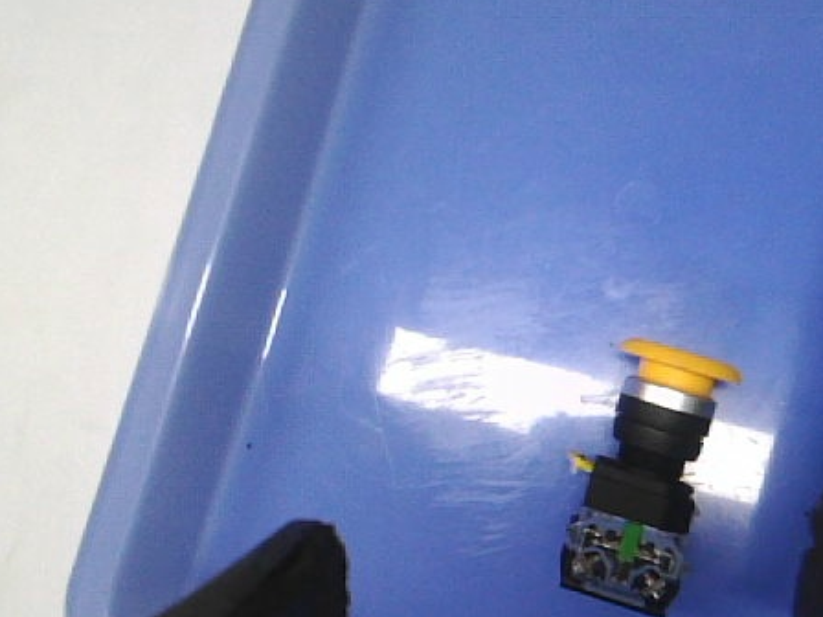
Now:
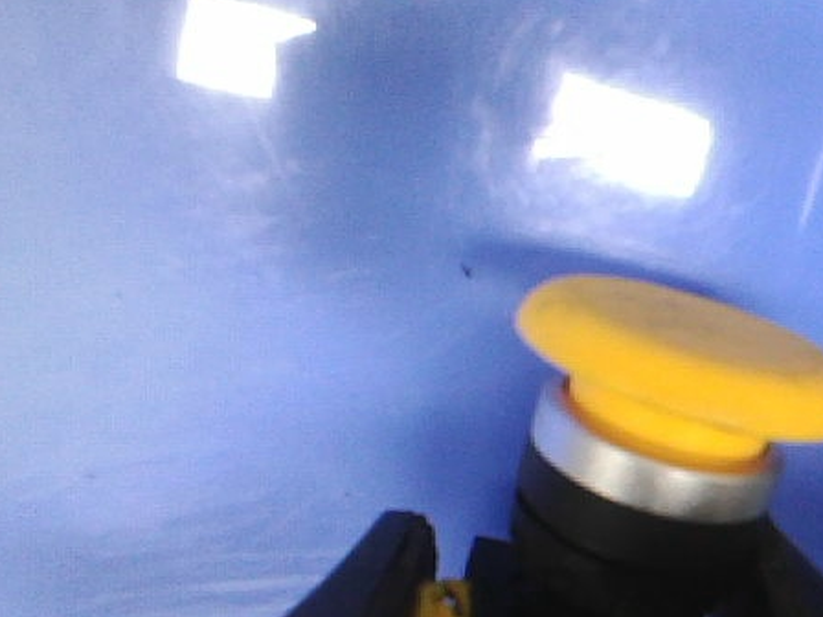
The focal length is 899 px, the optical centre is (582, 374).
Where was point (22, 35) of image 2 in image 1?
[454, 241]
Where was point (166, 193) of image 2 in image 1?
[495, 302]
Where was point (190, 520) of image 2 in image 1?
[479, 447]
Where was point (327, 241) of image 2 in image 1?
[556, 324]
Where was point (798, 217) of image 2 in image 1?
[762, 326]
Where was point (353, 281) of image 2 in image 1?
[564, 342]
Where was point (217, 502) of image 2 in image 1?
[493, 439]
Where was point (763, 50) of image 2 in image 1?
[744, 255]
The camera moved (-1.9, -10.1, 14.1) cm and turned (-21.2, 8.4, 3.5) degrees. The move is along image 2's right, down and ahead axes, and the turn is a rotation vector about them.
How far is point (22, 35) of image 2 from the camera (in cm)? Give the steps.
In image 1: (454, 241)
Lens distortion: small
Corrected for the turn = (454, 241) rotated by (21.2, -8.4, -3.5) degrees = (265, -135)
Parallax in x = 265 − 22 = 243 px
Pixels from centre = 265 − 582 = -317 px
Depth = (focal length × move right − pixels from centre × move ahead) / parallax = (899 × (-1.9) − (-317) × 14.1) / 243 = (-1708.1 − (-4469.7)) / 243 = 2761.6 / 243 = 11.4 cm
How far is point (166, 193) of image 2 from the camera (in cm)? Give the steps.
In image 1: (495, 302)
Lens distortion: small
Corrected for the turn = (495, 302) rotated by (21.2, -8.4, -3.5) degrees = (325, -57)
Parallax in y = -57 − 193 = -250 px
Pixels from centre = -57 − 374 = -431 px
Depth = (focal length × move down − pixels from centre × move ahead) / parallax = (899 × (-10.1) − (-431) × 14.1) / (-250) = (-9079.9 − (-6077.1)) / (-250) = -3002.8 / (-250) = 12.0 cm
